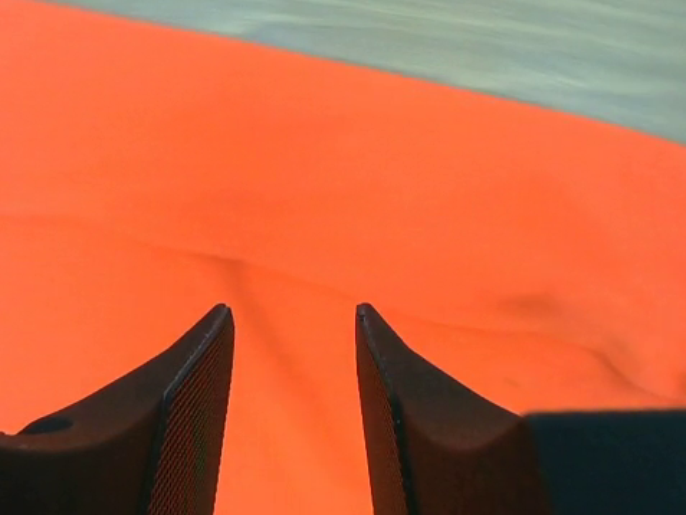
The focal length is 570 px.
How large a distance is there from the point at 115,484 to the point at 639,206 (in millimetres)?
244

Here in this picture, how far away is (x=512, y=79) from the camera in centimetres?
24.3

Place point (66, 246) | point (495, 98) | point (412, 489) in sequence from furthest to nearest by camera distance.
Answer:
point (66, 246) → point (495, 98) → point (412, 489)

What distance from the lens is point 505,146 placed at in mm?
247

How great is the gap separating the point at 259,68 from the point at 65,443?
21.6 centimetres

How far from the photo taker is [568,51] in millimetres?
240

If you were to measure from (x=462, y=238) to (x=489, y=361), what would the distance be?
58 millimetres

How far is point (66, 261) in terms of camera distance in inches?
10.56

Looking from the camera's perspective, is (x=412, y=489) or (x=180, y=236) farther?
(x=180, y=236)

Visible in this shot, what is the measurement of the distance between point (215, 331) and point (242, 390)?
15.9 cm

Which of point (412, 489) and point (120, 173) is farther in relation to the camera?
point (120, 173)

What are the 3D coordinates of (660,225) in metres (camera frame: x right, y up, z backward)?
(0.136, 0.014, -0.247)

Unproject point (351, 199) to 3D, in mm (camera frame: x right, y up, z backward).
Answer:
(4, 26, -253)

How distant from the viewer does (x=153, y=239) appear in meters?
0.264

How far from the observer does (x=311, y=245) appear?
258mm

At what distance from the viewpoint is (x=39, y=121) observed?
258 millimetres

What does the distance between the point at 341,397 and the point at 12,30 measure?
0.233 m

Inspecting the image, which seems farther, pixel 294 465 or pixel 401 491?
pixel 294 465

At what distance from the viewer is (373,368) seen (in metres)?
0.103

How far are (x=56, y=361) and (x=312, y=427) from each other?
0.132 meters

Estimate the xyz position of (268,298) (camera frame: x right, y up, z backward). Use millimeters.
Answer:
(-35, -19, -264)

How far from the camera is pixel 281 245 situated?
10.19 inches

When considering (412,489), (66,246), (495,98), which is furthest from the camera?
(66,246)
